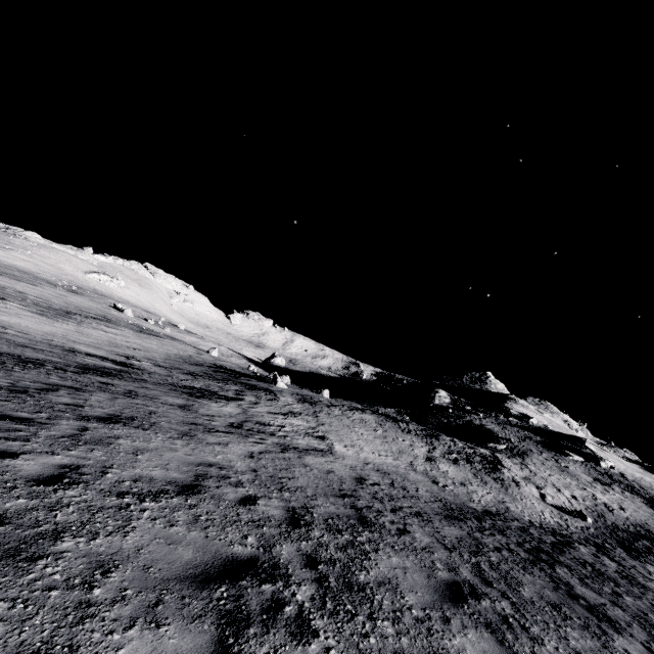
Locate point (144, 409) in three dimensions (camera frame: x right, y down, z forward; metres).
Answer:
(-6.14, 2.77, 11.01)

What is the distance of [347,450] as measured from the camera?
17406 millimetres

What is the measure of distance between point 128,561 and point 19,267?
239 feet

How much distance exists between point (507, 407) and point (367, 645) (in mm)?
61028

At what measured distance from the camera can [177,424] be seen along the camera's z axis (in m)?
10.7

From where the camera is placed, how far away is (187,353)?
35531mm

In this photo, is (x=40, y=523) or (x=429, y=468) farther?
(x=429, y=468)

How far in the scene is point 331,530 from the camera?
663cm

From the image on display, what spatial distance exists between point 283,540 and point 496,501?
1607cm

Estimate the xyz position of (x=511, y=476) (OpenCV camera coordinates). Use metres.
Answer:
(13.03, 10.57, 23.09)

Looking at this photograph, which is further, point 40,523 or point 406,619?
point 406,619

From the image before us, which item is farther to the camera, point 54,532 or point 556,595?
point 556,595

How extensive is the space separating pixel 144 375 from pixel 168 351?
16.3 meters

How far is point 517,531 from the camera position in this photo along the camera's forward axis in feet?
40.9

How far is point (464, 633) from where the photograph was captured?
15.1ft

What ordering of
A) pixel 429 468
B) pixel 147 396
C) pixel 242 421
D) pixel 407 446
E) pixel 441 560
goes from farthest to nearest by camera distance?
pixel 407 446, pixel 429 468, pixel 242 421, pixel 147 396, pixel 441 560

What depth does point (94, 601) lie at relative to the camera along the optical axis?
307cm

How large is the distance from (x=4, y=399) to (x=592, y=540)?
24.3 meters

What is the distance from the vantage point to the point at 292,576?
457 cm

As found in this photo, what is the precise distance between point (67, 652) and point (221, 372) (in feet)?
93.2

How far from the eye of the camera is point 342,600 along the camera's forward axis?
4430 mm

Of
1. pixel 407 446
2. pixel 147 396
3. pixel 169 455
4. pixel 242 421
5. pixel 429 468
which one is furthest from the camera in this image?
pixel 407 446

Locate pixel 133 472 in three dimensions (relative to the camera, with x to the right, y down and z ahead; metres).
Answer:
(-3.60, 2.71, 6.08)
